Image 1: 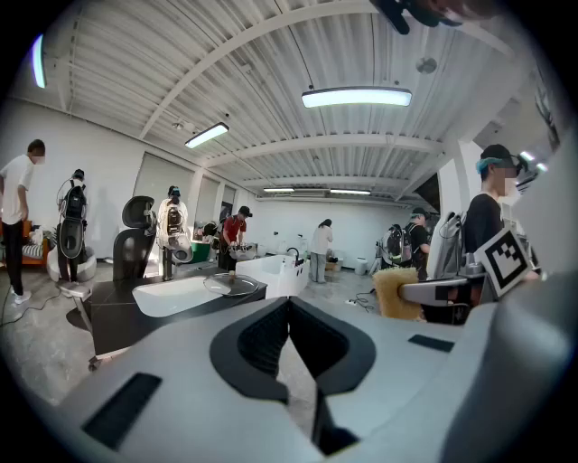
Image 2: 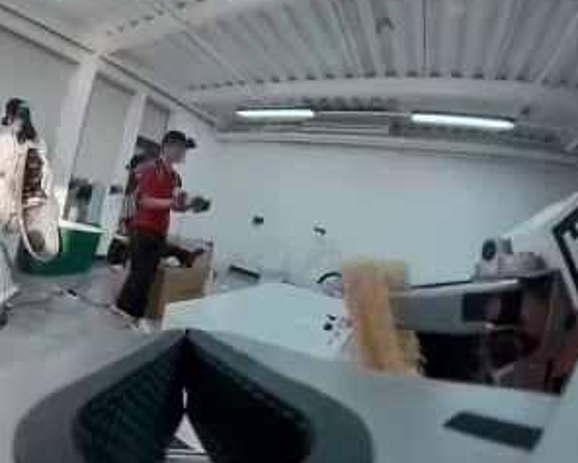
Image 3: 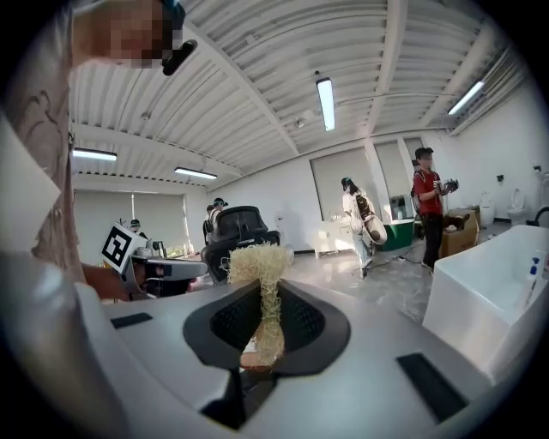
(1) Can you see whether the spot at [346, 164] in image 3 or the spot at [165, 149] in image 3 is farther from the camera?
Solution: The spot at [346, 164] in image 3
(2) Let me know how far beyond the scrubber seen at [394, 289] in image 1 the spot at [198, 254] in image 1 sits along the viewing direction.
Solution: ~2.84 m
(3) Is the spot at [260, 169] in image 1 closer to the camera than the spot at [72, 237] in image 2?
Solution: No
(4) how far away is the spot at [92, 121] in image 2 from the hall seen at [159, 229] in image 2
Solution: ~2.22 m
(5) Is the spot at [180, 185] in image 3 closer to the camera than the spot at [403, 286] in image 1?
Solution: No
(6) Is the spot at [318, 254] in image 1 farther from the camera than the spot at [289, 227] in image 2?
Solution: No
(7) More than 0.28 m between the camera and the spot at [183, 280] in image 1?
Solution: Yes
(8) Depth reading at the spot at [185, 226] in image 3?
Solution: ~3.96 m
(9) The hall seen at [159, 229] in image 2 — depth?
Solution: ~2.00 m
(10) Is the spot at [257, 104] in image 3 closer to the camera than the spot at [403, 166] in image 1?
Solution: Yes
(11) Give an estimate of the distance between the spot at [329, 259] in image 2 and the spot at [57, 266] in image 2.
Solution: ~3.71 m
